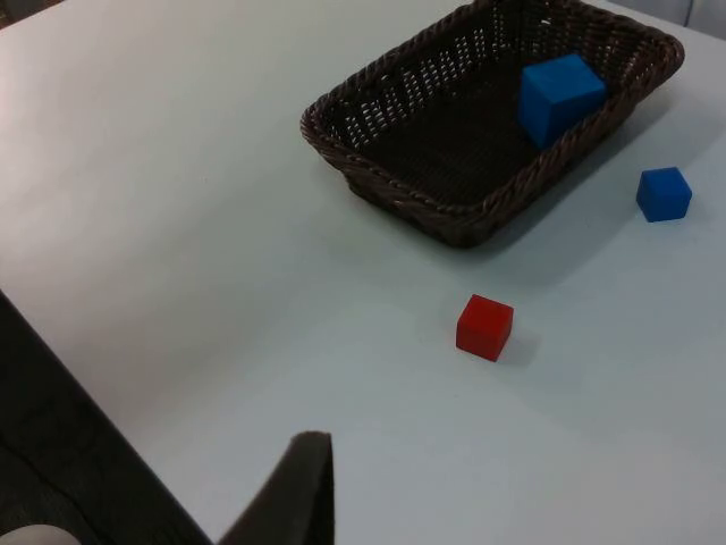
If this photo were flipped upside down, would the red cube at (x=484, y=327) appear below the big blue cube at (x=558, y=99)?
=> no
On a slide of this picture viewed from its printed side, which way from the small blue cube at (x=664, y=193) is the red cube at (x=484, y=327), left or right?
=> left
Would a line sliding down from the top of the photo reach the red cube at (x=484, y=327) before the small blue cube at (x=664, y=193)?
=> no
